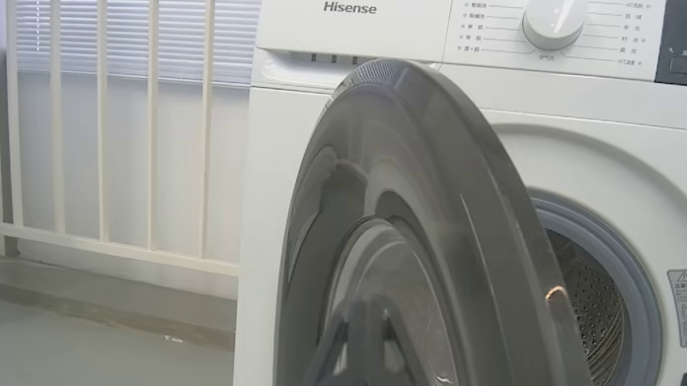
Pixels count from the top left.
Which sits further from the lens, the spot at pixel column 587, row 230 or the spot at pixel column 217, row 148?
The spot at pixel column 217, row 148

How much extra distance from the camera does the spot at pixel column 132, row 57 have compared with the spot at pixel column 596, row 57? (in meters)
About 1.08m

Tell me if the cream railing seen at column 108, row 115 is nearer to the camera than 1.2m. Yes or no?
No

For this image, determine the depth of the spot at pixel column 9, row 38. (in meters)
About 1.60m

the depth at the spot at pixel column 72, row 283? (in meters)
About 1.62m

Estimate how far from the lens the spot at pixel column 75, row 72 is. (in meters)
About 1.57m

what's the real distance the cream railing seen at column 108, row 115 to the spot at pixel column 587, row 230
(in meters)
About 1.50m

